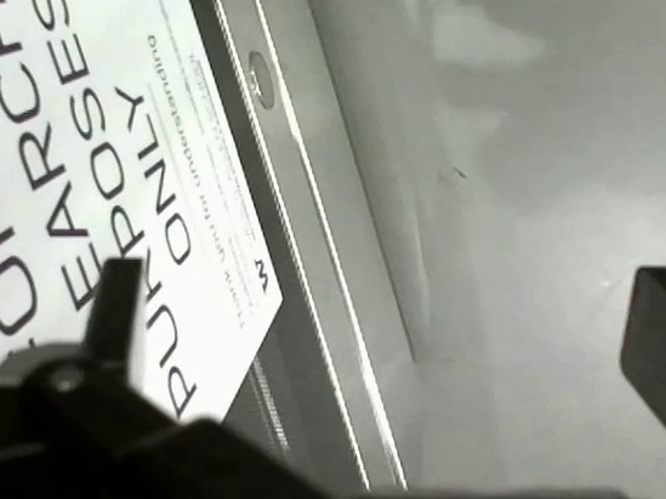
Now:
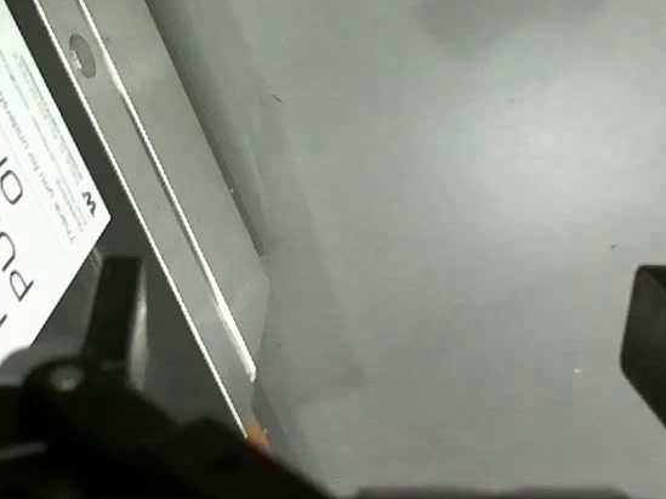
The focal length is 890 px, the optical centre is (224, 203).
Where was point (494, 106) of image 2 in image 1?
out of view
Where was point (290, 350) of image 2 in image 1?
[429, 483]
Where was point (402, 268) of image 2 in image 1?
[588, 403]
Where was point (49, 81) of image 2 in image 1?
[225, 103]
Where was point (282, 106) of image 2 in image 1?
[463, 184]
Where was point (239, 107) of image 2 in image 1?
[410, 179]
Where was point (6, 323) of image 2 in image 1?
hidden
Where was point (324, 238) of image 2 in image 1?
[493, 352]
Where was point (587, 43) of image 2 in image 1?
out of view
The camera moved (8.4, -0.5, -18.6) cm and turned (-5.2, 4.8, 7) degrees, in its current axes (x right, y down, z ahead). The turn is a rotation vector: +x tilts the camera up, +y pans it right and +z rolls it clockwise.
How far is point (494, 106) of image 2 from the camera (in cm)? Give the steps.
In image 1: out of view, so can't triangulate
Estimated depth ~ 102.3 cm
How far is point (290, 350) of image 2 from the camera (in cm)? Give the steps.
In image 1: (429, 483)
Lens distortion: small
Without the rotation = (429, 483) rotated by (5.2, -4.8, -7) degrees = (375, 371)
Parallax in x = 375 - 290 = 85 px
Pixels from centre = 375 - 224 = 151 px
Depth = (focal length * move right - pixels from centre * move ahead) / parallax = (890 * 8.4 - 151 * (-18.6)) / 85 = (7476 - (-2808.6)) / 85 = 10284.6 / 85 = 121.0 cm
